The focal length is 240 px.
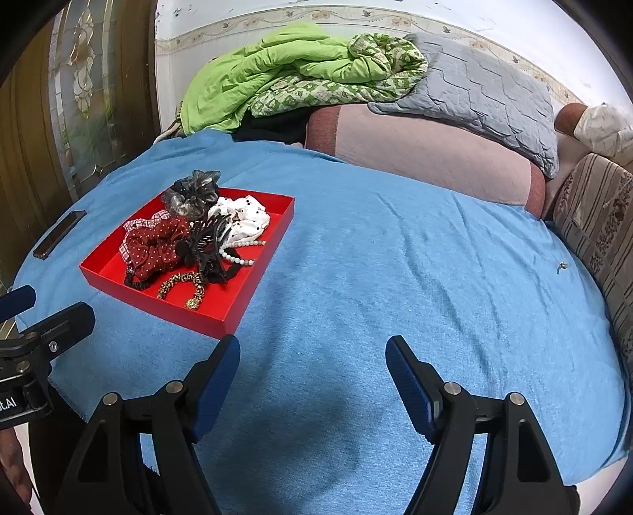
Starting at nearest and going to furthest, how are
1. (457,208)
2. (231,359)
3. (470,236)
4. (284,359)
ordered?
(231,359), (284,359), (470,236), (457,208)

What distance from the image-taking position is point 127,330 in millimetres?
196

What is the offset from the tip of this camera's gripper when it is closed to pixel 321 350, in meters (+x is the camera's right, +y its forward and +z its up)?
(0.007, 0.081, -0.032)

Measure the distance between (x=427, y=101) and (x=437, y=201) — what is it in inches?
11.67

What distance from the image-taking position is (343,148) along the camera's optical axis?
61.1cm

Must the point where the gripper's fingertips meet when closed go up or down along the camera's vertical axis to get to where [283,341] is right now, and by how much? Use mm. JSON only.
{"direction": "down", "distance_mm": 25}

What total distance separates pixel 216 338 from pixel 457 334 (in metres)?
0.25

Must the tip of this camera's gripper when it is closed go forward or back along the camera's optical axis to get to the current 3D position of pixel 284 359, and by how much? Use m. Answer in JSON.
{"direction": "forward", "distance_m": 0.072}

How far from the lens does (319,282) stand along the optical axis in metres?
0.28

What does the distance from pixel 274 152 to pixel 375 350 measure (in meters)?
0.58

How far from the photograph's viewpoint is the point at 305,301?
0.25m

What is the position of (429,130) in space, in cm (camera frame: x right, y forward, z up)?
(32.2, 52.7, 39.1)

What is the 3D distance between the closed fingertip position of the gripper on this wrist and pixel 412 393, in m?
0.06

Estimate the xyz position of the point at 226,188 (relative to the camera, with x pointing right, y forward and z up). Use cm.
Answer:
(-13.8, 35.5, 13.5)

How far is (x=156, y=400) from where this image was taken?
0.197ft

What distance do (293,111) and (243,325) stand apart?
0.67 m

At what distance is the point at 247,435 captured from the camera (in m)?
0.15

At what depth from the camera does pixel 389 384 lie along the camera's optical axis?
18.8 cm

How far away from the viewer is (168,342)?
0.647ft

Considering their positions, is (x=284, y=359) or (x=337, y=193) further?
(x=337, y=193)

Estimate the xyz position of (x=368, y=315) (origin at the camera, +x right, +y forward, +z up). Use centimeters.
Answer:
(5.8, 24.5, -4.4)

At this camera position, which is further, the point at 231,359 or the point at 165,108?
the point at 165,108

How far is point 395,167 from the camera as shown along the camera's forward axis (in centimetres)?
60.0

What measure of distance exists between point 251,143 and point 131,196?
37.7cm

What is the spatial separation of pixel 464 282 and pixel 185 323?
1.142 feet

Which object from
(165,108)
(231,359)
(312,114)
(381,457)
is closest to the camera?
(231,359)
